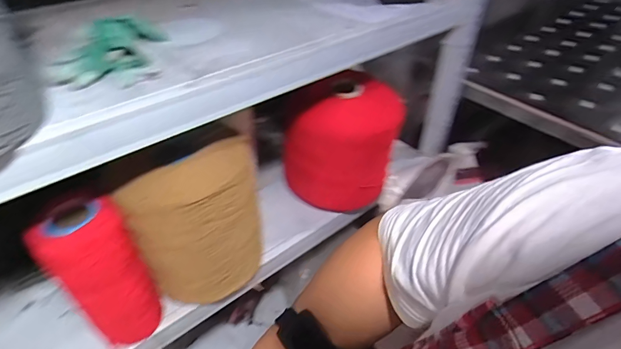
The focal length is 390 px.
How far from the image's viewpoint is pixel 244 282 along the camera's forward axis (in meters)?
0.791

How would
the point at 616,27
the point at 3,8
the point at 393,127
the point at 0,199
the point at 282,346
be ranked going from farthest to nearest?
the point at 616,27 > the point at 393,127 > the point at 0,199 > the point at 3,8 > the point at 282,346

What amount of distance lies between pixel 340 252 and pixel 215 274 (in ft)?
1.409

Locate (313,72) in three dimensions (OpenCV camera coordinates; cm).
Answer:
(0.5, -18.2, 69.2)

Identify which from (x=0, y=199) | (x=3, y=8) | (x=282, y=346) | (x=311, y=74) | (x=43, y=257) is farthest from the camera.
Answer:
(x=311, y=74)

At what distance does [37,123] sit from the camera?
1.468ft

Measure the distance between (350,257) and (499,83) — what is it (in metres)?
1.031

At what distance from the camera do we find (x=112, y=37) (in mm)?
559

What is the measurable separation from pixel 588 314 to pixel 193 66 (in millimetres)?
545

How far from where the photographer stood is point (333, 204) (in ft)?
3.111

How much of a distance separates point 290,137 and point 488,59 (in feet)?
2.805

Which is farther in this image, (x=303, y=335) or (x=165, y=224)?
(x=165, y=224)

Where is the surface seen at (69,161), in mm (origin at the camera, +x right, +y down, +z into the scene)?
(-284, -16, 457)

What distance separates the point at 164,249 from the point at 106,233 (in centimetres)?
9.6

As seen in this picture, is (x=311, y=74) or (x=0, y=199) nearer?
(x=0, y=199)

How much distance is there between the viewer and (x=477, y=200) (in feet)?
0.915

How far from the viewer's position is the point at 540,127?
106.9 centimetres

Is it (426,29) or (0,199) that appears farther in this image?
(426,29)

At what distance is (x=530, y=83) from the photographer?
44.89 inches

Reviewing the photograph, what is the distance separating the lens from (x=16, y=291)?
2.528 ft

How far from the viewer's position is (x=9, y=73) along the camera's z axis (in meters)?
0.400

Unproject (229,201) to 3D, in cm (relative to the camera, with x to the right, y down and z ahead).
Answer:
(-13.3, 4.4, 63.1)

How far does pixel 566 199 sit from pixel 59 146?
0.490m
